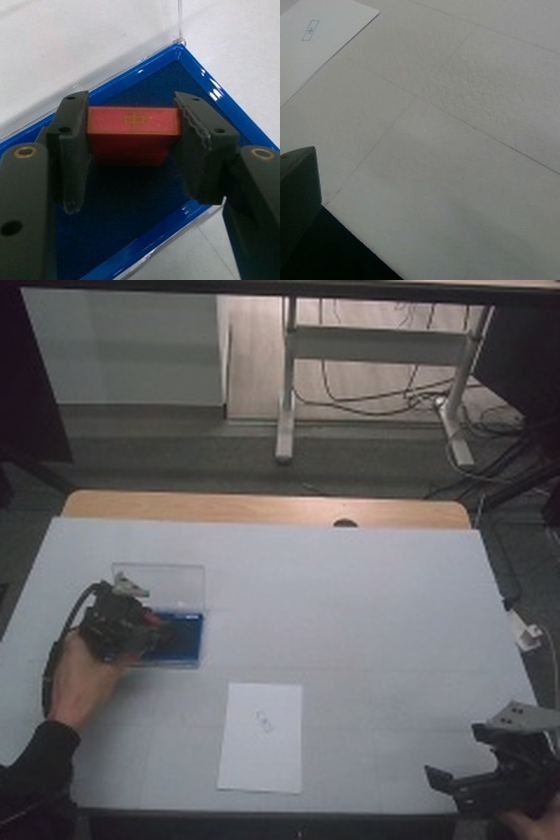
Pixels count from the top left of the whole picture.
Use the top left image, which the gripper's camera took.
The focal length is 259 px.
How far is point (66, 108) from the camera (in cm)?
9.5
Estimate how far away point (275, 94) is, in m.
0.16
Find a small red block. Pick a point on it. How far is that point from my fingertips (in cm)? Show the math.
Where the fingertips would meet: pixel (124, 126), depth: about 10.8 cm
Small red block: pixel (131, 130), depth: about 8.6 cm
Forward = object depth - fingertip depth = 8.6 - 10.8 = -2.2 cm
Right of the fingertips: about 0.1 cm
Down from the fingertips: about 0.2 cm
Straight-line distance = sqrt(forward^2 + right^2 + down^2) = sqrt((-2.2)^2 + 0.1^2 + 0.2^2) = 2.2 cm
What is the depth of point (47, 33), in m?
0.17
